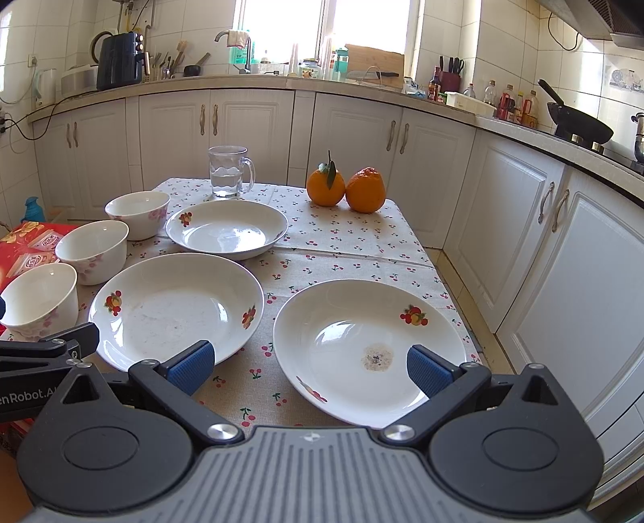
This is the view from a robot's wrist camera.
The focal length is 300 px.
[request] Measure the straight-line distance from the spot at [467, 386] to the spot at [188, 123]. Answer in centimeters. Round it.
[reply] approx 144 centimeters
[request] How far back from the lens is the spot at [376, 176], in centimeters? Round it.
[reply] Depth: 56 centimeters.
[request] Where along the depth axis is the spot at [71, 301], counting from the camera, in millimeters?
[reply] That's 227 millimeters.
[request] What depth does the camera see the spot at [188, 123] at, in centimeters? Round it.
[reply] Roughly 116 centimeters.
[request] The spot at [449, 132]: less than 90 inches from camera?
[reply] yes
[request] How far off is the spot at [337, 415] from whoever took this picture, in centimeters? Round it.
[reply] 20 centimeters.
